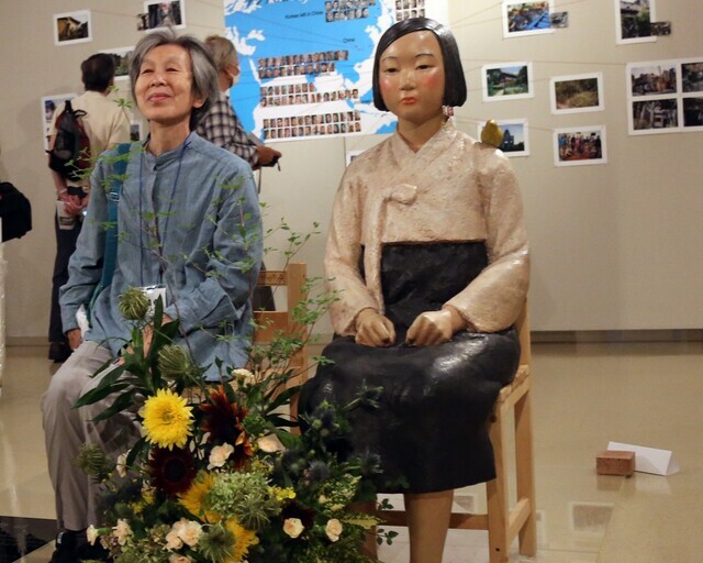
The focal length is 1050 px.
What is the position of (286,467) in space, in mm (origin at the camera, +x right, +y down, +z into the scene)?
(-138, 392, 2217)

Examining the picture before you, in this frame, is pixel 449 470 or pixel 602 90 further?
pixel 602 90

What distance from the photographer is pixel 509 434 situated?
4.19 metres

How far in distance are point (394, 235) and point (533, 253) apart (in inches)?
132

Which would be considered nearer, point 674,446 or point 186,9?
point 674,446

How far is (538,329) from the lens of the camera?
19.5ft

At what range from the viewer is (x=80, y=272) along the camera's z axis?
3.09 meters

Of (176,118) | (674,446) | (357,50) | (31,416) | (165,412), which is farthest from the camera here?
(357,50)

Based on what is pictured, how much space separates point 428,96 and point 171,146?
81 cm

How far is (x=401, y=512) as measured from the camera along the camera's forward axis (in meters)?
2.66

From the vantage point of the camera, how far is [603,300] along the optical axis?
5828mm

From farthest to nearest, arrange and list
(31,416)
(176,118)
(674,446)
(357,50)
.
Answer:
(357,50) > (31,416) > (674,446) > (176,118)

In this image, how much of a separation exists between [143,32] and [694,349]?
3.81 metres

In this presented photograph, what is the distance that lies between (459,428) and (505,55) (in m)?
3.83

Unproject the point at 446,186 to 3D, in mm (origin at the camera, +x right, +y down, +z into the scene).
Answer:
(239, -239, 2648)

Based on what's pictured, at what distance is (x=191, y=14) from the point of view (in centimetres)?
649

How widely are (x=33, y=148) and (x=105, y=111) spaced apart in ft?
4.86

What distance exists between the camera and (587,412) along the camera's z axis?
4410 mm

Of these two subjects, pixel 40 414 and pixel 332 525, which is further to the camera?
pixel 40 414

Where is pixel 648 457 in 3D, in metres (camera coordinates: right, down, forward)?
(1.01, 0.60, 3.59)

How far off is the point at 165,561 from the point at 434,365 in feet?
2.37

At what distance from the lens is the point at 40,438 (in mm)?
4578

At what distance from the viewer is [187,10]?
21.3 ft
